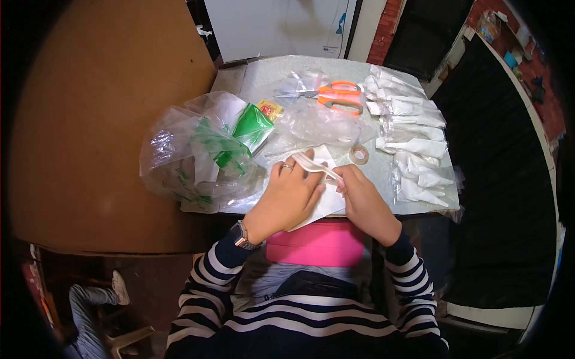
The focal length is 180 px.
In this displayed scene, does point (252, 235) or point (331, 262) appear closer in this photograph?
point (252, 235)

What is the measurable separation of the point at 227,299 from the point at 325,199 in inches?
14.10

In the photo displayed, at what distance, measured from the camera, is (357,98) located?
37.9cm

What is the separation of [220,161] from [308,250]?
28.1 centimetres

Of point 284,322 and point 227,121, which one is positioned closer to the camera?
point 284,322

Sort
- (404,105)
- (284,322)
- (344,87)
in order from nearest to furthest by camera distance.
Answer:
(284,322) < (404,105) < (344,87)

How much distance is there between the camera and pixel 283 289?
38.7 centimetres

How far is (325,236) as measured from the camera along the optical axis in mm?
412

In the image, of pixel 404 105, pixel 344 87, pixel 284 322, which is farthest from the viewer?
pixel 344 87

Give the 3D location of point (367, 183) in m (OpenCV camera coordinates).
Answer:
(0.118, 0.003, 0.254)

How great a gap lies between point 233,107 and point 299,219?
235mm

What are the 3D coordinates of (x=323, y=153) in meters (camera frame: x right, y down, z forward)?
(0.068, -0.052, 0.345)

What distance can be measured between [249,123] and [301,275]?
1.246 feet

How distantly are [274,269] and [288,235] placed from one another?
9.8 centimetres

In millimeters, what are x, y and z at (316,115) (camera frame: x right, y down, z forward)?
(53, -121, 319)

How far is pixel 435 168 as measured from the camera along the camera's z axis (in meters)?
0.31

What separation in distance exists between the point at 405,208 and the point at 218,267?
35.7 centimetres

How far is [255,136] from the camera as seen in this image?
334 millimetres

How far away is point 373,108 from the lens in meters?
0.35

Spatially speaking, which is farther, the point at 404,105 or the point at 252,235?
the point at 404,105

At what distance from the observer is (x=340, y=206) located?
31.1 centimetres

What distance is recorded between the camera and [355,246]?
414mm

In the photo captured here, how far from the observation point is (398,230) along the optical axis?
23.4cm
